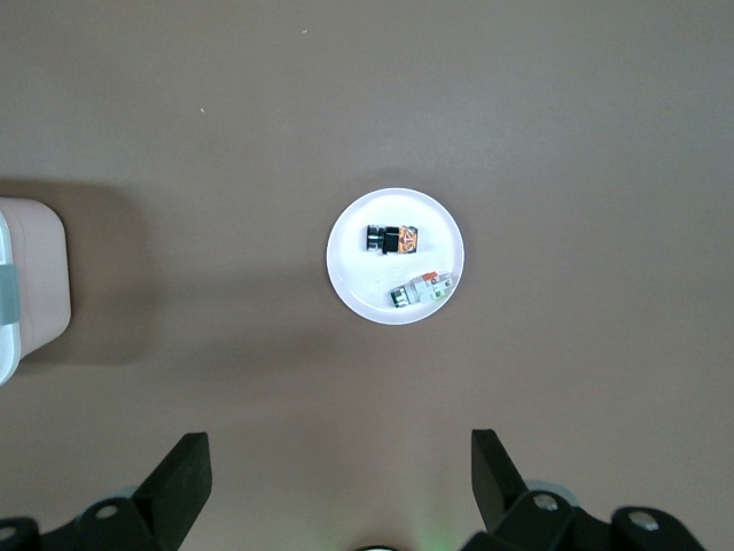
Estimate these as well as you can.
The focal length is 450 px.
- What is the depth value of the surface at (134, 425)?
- about 66.1 cm
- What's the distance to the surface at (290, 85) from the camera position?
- about 57.8 cm
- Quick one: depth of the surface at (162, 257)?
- about 61.8 cm
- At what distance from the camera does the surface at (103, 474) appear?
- about 67.6 cm
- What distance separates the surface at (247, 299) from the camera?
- about 62.8 cm
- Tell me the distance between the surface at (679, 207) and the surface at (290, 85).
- about 55.0 cm
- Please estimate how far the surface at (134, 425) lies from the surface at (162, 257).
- about 26.1 cm
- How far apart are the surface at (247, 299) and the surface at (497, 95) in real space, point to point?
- about 43.6 cm
